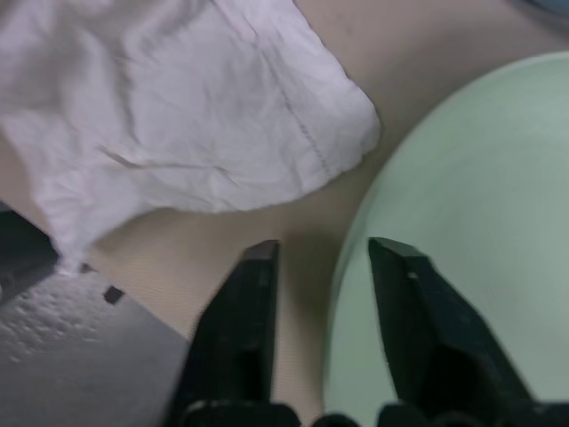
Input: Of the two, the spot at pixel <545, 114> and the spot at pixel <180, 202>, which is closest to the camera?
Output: Looking at the spot at pixel <545, 114> and the spot at pixel <180, 202>, what sits nearer the lens is the spot at pixel <180, 202>.
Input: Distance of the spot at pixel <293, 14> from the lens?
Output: The camera sees the spot at pixel <293, 14> at a depth of 11.3 cm.
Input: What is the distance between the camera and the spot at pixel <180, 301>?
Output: The z-distance from the camera to the spot at pixel <180, 301> is 11.1 cm.
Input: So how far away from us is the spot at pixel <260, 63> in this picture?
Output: The camera depth at the spot at pixel <260, 63> is 10.8 cm.
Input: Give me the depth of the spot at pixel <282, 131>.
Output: The range from the camera to the spot at pixel <282, 131> is 10.9 cm.
